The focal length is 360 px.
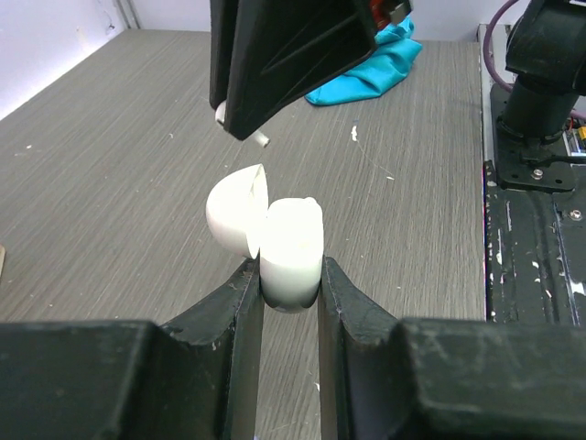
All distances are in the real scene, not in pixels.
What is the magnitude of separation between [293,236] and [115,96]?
1.908 feet

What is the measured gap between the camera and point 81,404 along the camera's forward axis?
3.0 cm

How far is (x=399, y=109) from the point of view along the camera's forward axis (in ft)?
1.575

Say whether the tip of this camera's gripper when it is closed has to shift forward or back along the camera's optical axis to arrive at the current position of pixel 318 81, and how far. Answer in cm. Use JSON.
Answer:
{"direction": "forward", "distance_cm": 2.1}

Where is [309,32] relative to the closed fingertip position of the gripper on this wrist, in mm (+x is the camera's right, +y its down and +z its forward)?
(9, -97, 1)

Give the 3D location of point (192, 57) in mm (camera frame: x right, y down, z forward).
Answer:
(-181, -296, 645)

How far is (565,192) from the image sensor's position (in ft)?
1.171

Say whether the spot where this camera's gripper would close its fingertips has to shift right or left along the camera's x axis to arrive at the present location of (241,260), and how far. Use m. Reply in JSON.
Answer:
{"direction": "left", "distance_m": 0.047}

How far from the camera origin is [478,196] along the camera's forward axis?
36.8 cm

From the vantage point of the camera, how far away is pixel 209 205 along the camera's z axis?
115mm

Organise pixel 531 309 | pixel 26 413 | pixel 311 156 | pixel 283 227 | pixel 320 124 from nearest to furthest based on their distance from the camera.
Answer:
pixel 26 413 → pixel 283 227 → pixel 531 309 → pixel 311 156 → pixel 320 124

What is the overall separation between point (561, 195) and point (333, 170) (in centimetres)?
23.2

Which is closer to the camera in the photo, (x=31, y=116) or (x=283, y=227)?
(x=283, y=227)

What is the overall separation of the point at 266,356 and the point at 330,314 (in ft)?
0.698

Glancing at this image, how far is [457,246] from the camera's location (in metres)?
0.331

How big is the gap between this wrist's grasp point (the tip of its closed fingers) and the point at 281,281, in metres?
0.041

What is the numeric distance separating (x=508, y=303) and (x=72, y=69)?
77.4 cm

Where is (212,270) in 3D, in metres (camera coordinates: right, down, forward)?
(-0.076, 0.047, 0.339)

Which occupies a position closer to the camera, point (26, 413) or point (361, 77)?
point (26, 413)

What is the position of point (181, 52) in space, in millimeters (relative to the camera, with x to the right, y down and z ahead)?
(-206, -312, 661)

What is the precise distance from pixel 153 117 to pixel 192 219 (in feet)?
0.742

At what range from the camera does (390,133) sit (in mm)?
448

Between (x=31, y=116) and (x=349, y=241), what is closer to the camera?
(x=349, y=241)

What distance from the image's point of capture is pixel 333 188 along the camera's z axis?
39.4 cm

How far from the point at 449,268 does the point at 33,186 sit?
0.490 metres

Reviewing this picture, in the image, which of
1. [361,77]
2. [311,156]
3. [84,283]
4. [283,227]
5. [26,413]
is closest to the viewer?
[26,413]

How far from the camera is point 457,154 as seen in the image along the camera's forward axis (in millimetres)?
412
